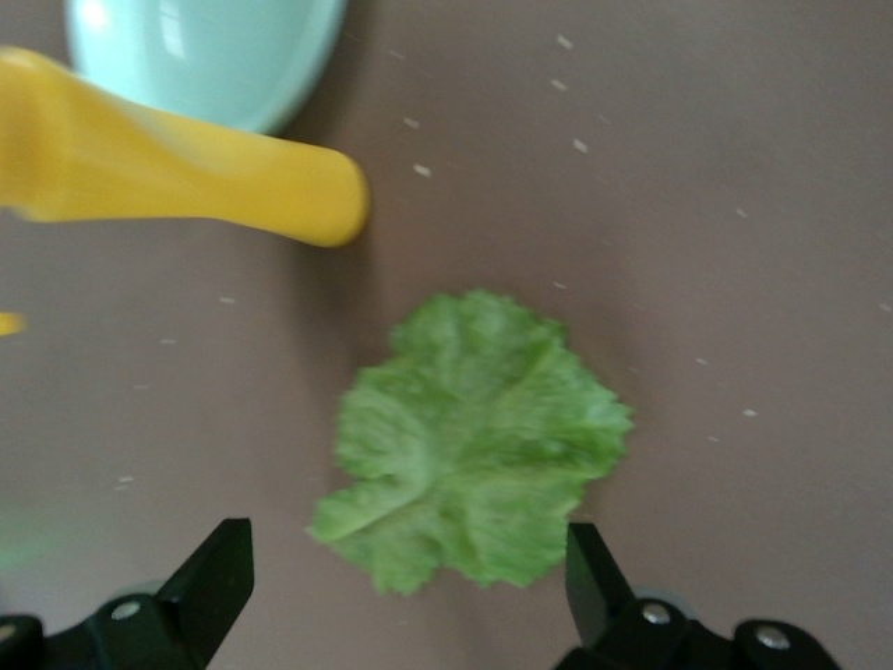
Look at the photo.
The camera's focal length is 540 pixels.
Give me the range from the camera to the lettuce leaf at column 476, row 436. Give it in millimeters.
228 mm, roughly.

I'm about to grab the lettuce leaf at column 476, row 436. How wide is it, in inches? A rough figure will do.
I'd estimate 4 in.

